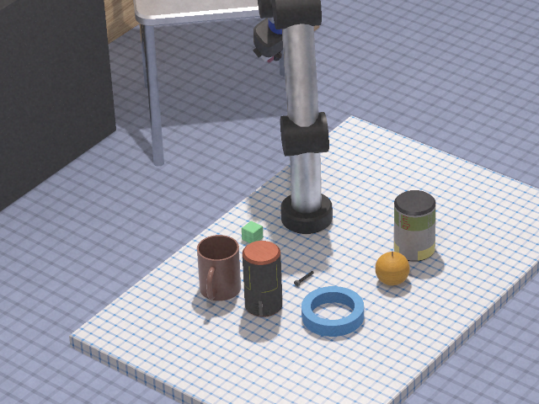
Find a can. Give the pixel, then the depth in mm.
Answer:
(414,225), 3540 mm

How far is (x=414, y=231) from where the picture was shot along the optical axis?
11.642ft

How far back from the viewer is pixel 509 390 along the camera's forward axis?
454.2 centimetres

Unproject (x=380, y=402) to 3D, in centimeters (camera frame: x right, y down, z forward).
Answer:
(18.1, 32.9, 329.3)

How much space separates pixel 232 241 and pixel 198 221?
157.9 centimetres

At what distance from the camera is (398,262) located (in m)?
3.51

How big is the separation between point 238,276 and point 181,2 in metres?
1.69

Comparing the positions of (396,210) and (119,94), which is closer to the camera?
(396,210)

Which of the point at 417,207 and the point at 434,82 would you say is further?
the point at 434,82

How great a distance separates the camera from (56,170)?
17.333 feet

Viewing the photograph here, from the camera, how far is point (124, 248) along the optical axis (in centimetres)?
501.4

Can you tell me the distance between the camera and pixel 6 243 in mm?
5047

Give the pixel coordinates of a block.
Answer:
[252,232]

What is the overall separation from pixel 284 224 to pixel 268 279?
0.27 meters

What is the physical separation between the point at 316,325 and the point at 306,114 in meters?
0.39

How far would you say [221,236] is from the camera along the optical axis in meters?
3.52

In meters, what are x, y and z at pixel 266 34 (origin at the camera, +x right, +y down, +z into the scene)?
(-0.005, -0.311, 3.736)

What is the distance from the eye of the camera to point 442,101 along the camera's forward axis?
5.50 m

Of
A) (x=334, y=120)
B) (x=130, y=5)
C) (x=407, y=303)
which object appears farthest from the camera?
(x=130, y=5)
